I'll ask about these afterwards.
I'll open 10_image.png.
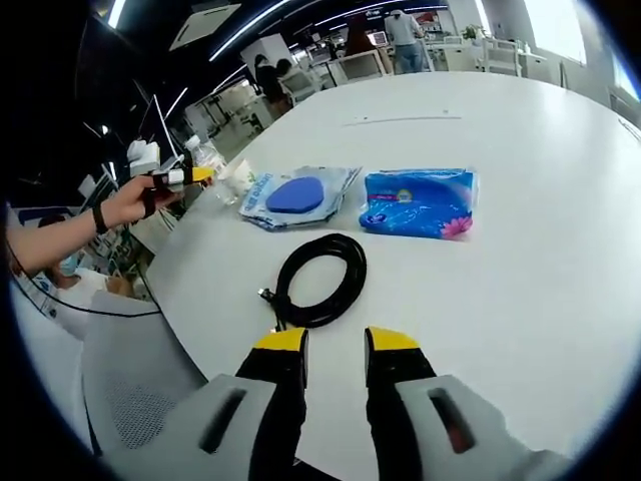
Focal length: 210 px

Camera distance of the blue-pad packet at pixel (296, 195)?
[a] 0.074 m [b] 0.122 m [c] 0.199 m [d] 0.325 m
[d]
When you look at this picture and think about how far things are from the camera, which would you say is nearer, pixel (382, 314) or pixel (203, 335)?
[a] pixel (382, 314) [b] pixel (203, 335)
[a]
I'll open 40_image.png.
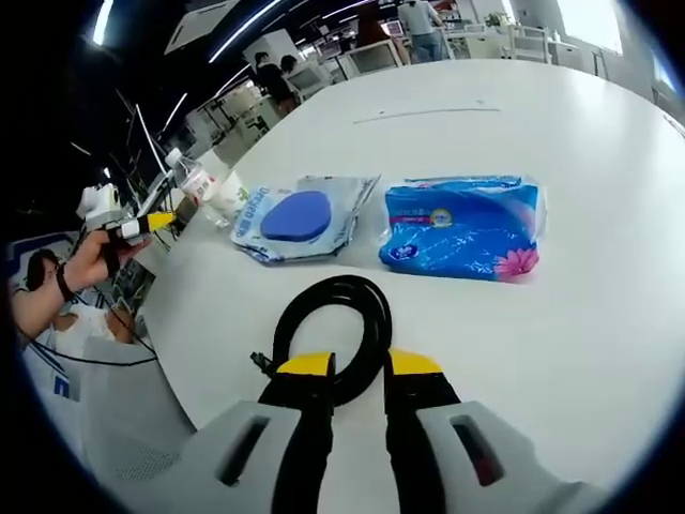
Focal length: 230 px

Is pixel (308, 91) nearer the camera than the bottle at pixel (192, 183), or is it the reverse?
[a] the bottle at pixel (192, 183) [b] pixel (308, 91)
[a]
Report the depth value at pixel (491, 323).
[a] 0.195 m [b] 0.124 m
[b]
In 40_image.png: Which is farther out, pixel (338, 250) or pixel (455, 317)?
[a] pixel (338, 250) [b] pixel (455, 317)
[a]
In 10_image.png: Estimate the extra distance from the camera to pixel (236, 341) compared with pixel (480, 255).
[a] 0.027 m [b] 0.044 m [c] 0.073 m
[b]
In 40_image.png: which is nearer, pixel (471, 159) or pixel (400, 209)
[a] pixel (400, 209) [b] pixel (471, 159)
[a]
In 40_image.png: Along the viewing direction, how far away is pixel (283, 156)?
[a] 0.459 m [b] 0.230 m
[a]
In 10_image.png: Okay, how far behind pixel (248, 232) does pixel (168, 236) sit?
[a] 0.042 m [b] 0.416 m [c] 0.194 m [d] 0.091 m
[c]
